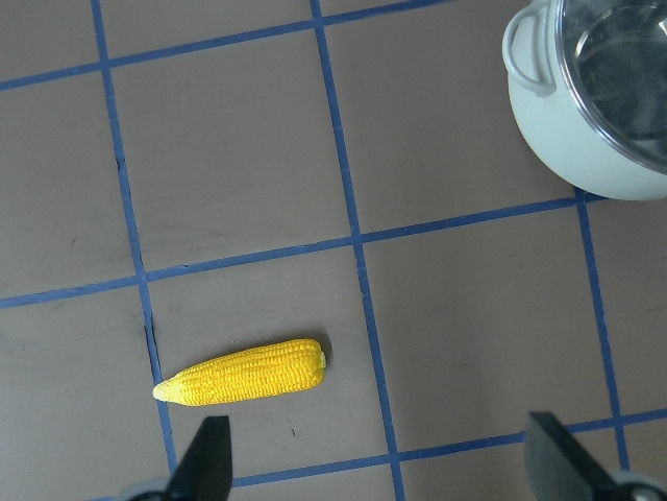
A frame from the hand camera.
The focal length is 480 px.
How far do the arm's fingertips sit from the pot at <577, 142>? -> 34.1 centimetres
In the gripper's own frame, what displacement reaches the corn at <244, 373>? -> 10.4 centimetres to the left, 9.6 centimetres down, 31.2 centimetres forward
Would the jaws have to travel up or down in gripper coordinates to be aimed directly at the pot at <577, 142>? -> up
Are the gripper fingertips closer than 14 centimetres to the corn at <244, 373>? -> no
